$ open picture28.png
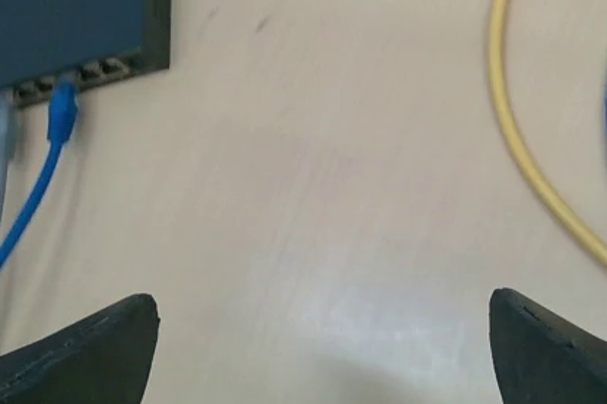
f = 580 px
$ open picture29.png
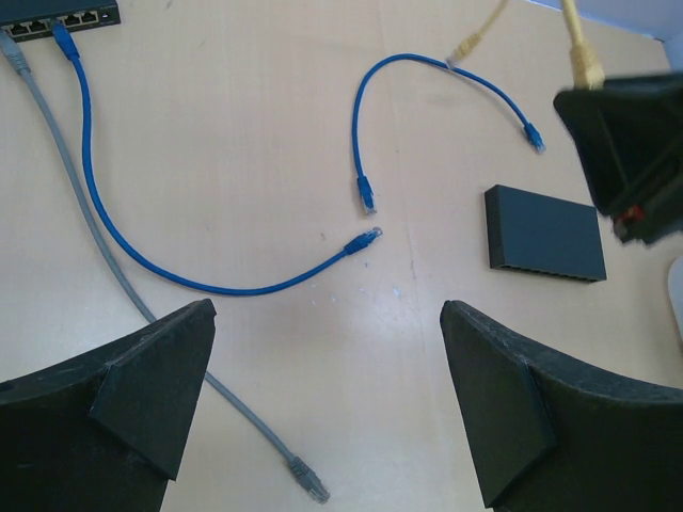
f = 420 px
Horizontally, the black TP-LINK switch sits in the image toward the right.
